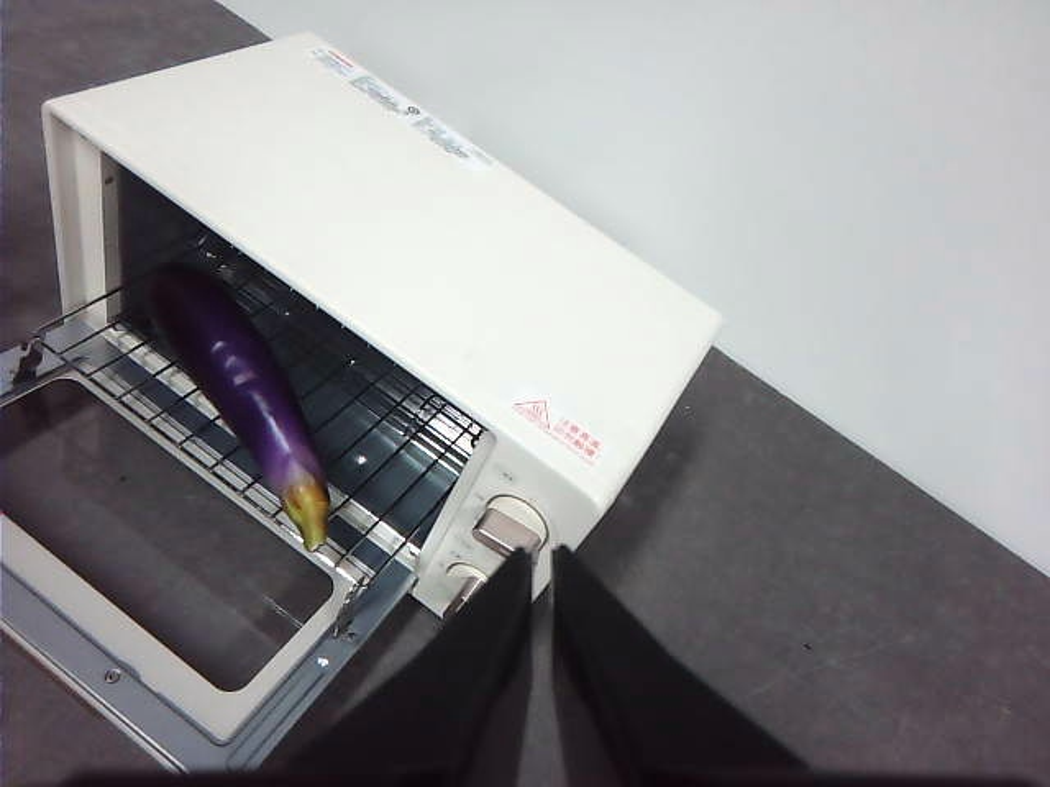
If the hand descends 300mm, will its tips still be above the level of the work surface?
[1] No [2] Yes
[2]
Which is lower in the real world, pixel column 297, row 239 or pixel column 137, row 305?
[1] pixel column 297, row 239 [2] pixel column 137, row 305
[2]
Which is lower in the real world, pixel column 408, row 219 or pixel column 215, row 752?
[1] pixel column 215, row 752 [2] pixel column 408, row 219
[1]
